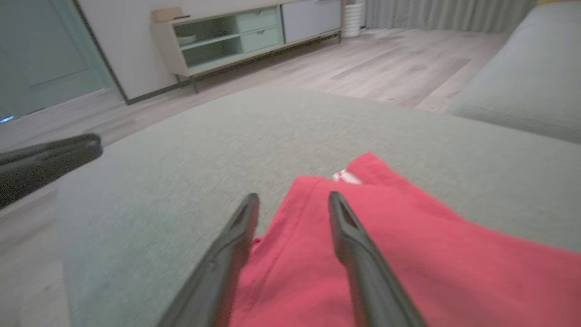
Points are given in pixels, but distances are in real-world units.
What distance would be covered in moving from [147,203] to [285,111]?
23.6cm

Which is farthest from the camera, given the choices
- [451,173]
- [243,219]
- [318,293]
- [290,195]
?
[451,173]

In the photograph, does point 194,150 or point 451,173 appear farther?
point 194,150

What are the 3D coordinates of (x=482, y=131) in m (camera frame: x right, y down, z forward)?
(0.225, -0.058, 0.255)

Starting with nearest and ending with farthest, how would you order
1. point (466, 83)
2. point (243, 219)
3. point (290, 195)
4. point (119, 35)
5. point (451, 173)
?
point (243, 219) → point (290, 195) → point (451, 173) → point (466, 83) → point (119, 35)

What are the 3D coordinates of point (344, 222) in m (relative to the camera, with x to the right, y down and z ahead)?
(0.021, 0.016, 0.086)

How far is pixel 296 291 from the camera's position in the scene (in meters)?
0.118

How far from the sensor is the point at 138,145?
362 millimetres

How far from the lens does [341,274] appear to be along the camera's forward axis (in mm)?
115

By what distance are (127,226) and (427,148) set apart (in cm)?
32.1

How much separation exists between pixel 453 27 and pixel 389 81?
218.2 centimetres

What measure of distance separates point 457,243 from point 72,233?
35.7 centimetres

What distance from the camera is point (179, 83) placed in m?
1.997

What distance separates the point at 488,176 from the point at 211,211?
24.9cm

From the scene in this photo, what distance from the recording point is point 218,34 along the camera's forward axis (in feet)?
6.136

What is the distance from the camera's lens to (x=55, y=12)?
2005 mm

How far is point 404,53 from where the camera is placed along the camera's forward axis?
202.7 cm

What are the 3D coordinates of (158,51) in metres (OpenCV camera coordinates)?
(-1.084, -1.065, 1.784)

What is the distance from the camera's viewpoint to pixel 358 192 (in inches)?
5.54

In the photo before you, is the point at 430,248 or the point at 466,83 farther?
the point at 466,83

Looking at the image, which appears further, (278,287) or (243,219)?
(278,287)

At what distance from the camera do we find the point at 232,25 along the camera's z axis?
1.813 meters

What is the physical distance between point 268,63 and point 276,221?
8.172 ft
